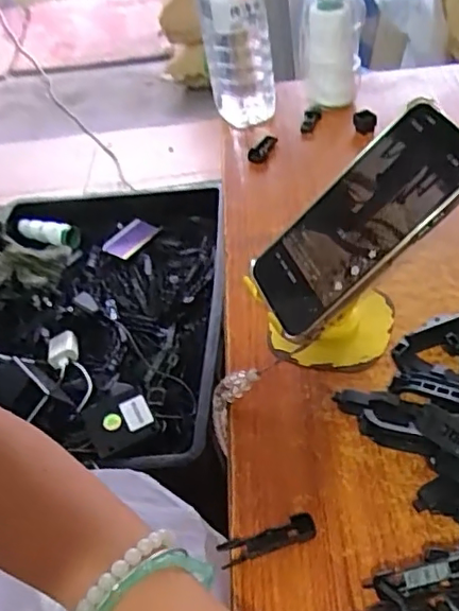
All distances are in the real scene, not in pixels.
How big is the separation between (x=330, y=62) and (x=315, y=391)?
16.35 inches

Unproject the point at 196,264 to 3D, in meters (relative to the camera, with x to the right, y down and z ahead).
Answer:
(-0.051, -0.069, 1.045)

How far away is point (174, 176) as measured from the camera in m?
1.812

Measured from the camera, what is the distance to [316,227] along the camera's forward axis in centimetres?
39.8

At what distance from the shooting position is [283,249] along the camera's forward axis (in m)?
0.413

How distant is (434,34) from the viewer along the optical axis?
940mm

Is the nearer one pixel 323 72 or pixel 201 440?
pixel 323 72

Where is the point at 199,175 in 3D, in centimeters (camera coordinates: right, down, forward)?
(-7.5, -36.8, 175.1)

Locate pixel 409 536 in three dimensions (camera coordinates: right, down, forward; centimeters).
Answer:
(10.3, 13.2, 31.9)

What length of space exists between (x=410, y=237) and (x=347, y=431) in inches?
5.16

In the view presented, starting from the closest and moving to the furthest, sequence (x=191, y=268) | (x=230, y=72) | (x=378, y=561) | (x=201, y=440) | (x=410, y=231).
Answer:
1. (x=378, y=561)
2. (x=410, y=231)
3. (x=230, y=72)
4. (x=201, y=440)
5. (x=191, y=268)

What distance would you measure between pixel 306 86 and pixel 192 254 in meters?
0.433

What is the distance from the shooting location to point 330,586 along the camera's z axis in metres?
0.309

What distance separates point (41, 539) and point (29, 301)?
780 millimetres

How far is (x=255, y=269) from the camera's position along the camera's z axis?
420 millimetres

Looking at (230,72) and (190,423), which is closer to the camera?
(230,72)

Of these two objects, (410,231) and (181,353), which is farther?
(181,353)

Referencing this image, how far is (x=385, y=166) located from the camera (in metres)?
0.378

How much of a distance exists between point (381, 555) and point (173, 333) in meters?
0.664

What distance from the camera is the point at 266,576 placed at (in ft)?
1.053

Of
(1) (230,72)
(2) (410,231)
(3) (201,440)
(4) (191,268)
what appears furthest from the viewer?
(4) (191,268)

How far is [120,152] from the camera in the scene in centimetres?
191.1

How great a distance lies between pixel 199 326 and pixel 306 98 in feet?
1.298
